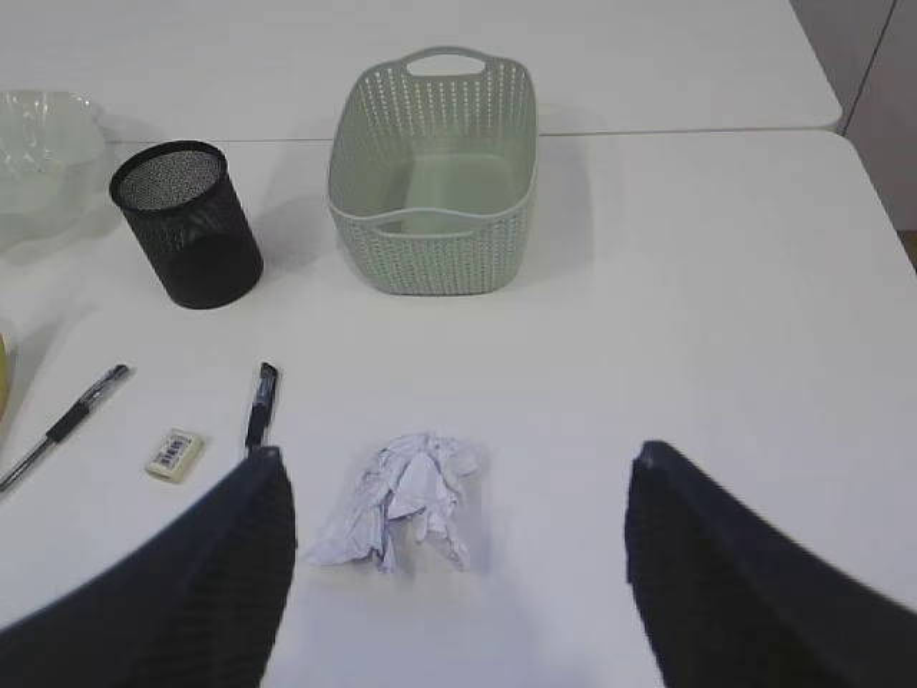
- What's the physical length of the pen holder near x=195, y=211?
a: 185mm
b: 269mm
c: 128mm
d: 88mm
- c
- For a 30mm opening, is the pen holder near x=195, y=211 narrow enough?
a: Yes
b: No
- b
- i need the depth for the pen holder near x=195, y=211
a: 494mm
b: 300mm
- a
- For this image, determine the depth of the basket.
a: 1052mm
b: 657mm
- b
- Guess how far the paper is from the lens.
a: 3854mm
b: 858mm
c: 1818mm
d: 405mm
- d
